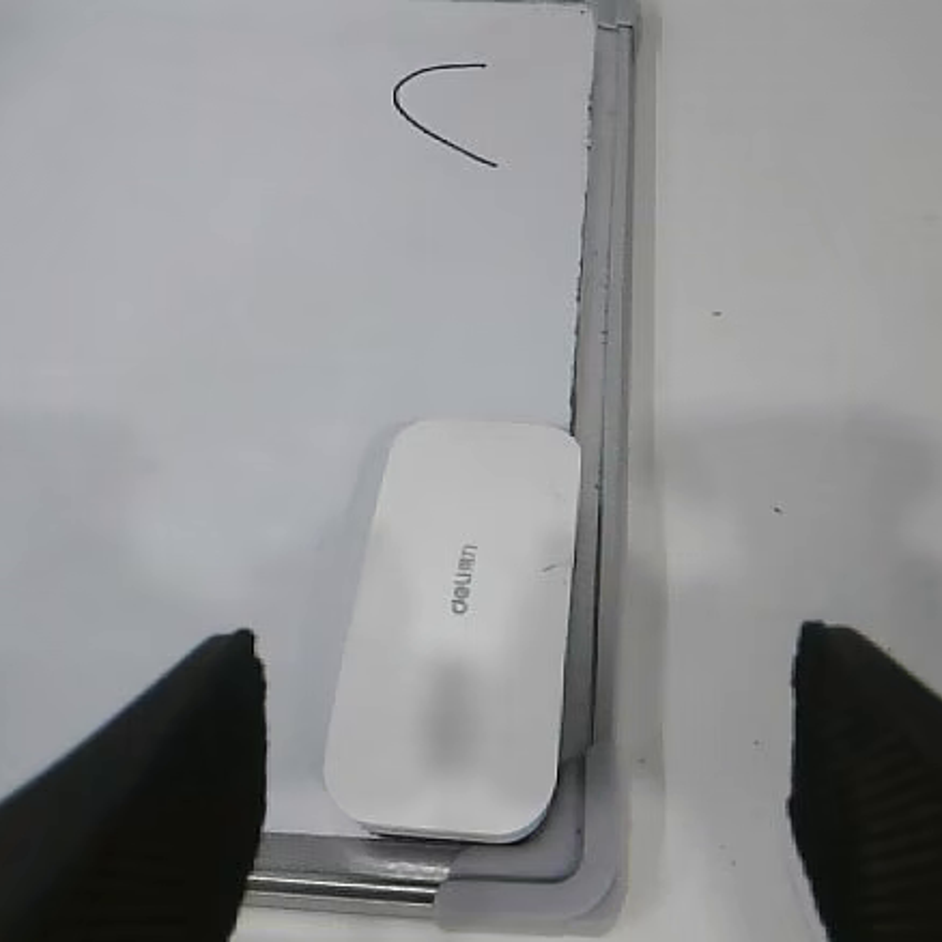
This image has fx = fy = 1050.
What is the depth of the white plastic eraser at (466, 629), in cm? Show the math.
Physical span: about 5.7 cm
Edge pixels: (353, 621), (563, 637)
Apparent span = sqrt((563 - 353)^2 + (637 - 621)^2) = 211 px
Depth = focal length * physical span / apparent span = 1050 * 5.7 / 211 = 28.4 cm
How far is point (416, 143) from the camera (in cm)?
45.3
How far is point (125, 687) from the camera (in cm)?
31.4
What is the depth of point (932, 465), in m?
0.361
